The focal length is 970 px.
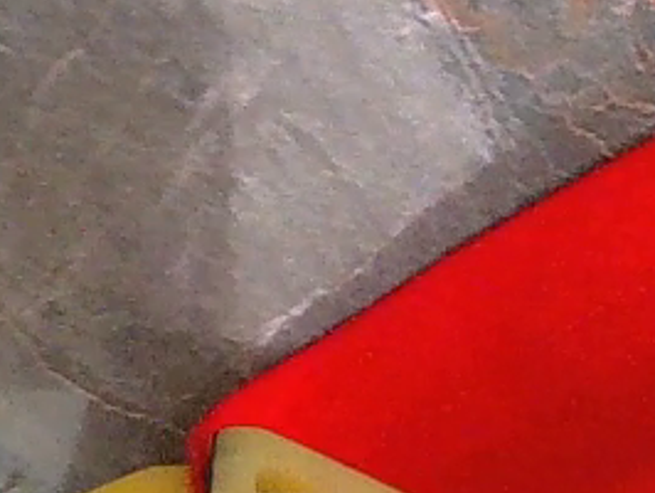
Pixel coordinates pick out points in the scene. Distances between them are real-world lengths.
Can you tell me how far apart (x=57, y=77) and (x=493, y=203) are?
0.053 meters

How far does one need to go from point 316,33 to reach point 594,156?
0.126ft

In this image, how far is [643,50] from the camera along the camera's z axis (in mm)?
115

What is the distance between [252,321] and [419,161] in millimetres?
26

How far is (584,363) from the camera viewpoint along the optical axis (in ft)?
0.387

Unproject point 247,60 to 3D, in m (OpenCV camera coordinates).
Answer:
(-0.008, -0.019, 0.100)

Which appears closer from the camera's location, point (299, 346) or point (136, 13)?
point (136, 13)

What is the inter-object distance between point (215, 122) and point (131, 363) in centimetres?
2.9

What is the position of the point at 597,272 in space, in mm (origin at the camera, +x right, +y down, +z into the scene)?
(31, 3, 118)

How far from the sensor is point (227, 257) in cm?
10.8

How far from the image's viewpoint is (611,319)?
0.388 ft

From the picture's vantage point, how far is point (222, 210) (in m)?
0.106

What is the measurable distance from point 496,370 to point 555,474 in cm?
1.3

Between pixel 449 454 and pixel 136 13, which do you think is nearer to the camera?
pixel 136 13

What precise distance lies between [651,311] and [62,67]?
72mm

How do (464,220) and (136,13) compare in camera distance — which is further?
(464,220)

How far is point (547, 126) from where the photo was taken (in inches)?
4.53

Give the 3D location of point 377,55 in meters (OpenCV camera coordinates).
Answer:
(0.005, -0.021, 0.105)

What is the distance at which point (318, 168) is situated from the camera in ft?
0.353

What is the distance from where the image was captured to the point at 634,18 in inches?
4.45

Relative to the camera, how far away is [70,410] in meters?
0.110
